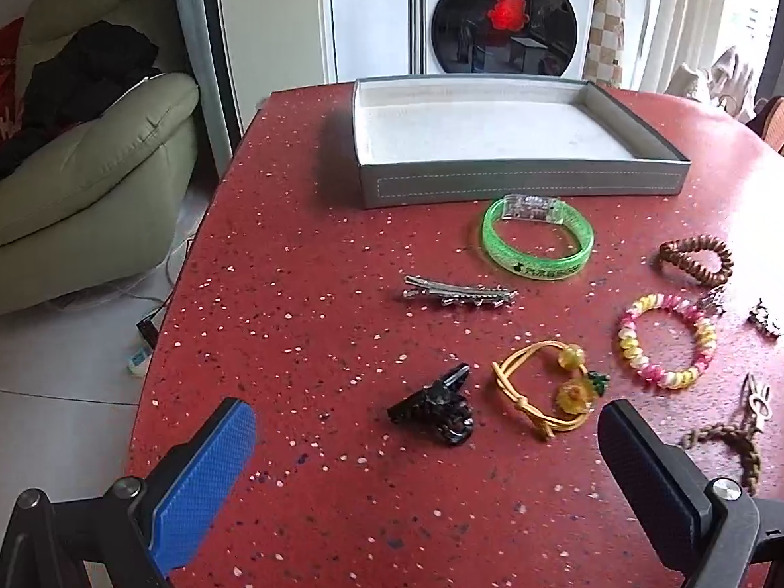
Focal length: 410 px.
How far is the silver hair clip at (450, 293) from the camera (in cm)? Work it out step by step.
Real size: about 5.8 cm
Endpoints: (409, 287), (511, 302)
Apparent size = sqrt((511 - 409)^2 + (302 - 287)^2) = 103 px
Distance = focal length * real size / apparent size = 410 * 5.8 / 103 = 23.1 cm
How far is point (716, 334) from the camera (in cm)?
21.1
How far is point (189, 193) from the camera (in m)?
1.149
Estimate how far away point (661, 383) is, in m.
0.184
